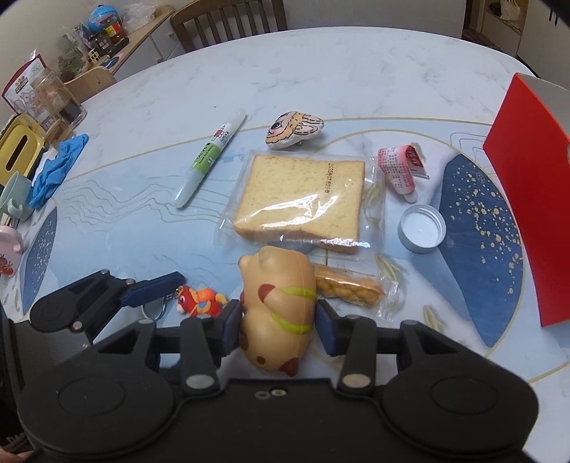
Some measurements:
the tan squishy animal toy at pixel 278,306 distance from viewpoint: 125 mm
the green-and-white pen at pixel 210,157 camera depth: 267 mm
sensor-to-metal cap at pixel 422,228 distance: 198 mm
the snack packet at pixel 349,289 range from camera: 183 mm
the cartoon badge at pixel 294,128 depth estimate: 238 mm
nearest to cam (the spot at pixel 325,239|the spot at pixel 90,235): The spot at pixel 325,239
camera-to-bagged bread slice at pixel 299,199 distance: 211 mm
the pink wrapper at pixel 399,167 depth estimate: 190 mm
